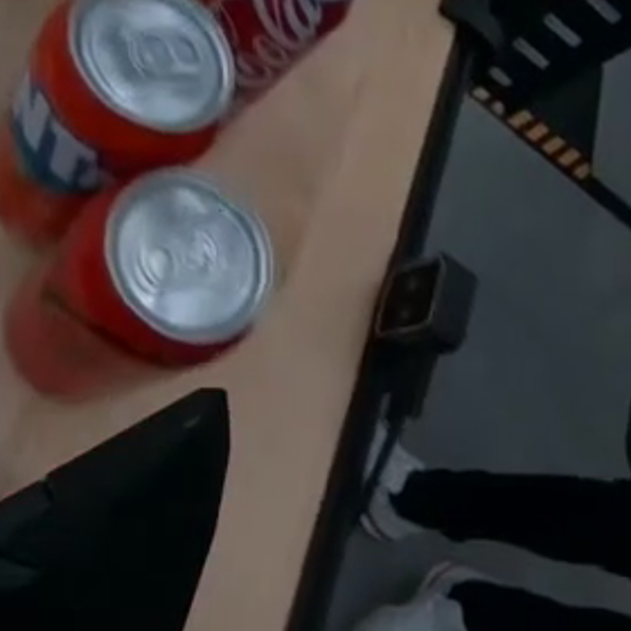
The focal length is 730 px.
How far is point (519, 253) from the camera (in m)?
1.79
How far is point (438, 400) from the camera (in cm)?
152.2
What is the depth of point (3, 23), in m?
0.33
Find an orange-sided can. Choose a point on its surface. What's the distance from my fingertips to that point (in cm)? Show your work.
Where the fingertips would meet: pixel (435, 427), depth: about 11.0 cm
Orange-sided can: pixel (149, 291), depth: about 21.3 cm
Ahead = object depth - fingertip depth = 21.3 - 11.0 = 10.3 cm
Right of the fingertips: about -7.3 cm
Down from the fingertips: about -2.1 cm
Straight-line distance = sqrt(ahead^2 + right^2 + down^2) = sqrt(10.3^2 + (-7.3)^2 + (-2.1)^2) = 12.8 cm
